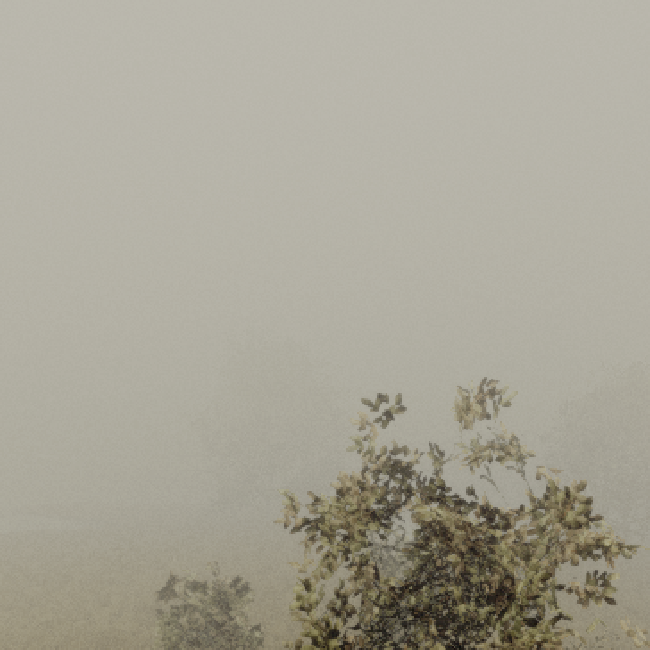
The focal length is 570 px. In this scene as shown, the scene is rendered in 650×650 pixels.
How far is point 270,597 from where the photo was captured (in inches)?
871

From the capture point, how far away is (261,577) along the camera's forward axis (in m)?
26.4

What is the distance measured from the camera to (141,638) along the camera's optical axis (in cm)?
1687

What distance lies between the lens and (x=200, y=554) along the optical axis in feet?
108

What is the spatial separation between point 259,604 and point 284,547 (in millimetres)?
15788

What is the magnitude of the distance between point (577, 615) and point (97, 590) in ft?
65.4

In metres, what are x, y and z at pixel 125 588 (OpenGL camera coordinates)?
(-8.46, -11.57, -24.21)

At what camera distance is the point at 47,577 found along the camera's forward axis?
25621mm

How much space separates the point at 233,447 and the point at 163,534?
14010mm

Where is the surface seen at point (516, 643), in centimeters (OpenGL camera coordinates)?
(181, -304, -497)

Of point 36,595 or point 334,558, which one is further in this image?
point 36,595

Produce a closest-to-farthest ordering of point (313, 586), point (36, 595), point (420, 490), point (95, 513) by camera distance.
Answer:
point (313, 586)
point (420, 490)
point (36, 595)
point (95, 513)

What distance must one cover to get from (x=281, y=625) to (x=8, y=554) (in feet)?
64.9

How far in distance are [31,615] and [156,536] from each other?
2112 centimetres

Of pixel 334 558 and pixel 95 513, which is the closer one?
pixel 334 558

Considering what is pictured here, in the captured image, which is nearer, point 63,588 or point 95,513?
point 63,588

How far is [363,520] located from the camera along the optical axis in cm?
632

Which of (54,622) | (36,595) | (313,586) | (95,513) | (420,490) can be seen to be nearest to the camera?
(313,586)
